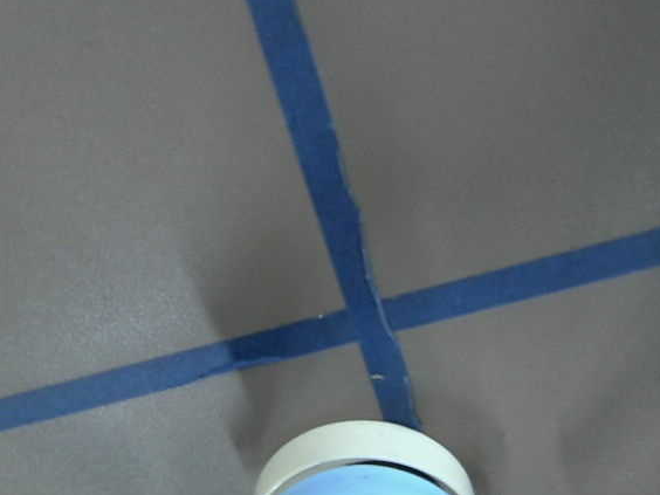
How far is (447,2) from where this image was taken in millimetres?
117

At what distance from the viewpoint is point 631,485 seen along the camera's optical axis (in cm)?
16.4

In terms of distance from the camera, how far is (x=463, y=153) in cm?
12.8

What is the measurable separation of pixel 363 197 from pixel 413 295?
0.100ft

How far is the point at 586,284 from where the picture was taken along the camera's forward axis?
0.14m

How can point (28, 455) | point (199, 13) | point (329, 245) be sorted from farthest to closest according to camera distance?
1. point (28, 455)
2. point (329, 245)
3. point (199, 13)

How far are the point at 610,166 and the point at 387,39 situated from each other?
62 mm

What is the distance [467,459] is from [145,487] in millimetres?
97

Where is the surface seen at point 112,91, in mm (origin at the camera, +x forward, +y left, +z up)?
(124, 49, 35)

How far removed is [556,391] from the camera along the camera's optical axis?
0.15 meters

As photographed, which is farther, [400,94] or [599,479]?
[599,479]

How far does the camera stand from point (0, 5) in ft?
0.39

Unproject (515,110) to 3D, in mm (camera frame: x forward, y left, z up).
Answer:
(124, -43, 31)

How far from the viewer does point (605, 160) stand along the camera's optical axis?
129 mm

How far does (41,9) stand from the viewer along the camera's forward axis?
118mm

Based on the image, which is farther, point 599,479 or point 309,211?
point 599,479

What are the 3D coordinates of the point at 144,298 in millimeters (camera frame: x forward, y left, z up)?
(144, 49, -14)

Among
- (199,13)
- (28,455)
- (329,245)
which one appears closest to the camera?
(199,13)

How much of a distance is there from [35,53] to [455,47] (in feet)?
0.31

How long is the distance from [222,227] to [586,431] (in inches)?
4.69

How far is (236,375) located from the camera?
0.502 feet

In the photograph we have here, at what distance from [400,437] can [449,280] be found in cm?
4.6

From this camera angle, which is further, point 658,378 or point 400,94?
point 658,378
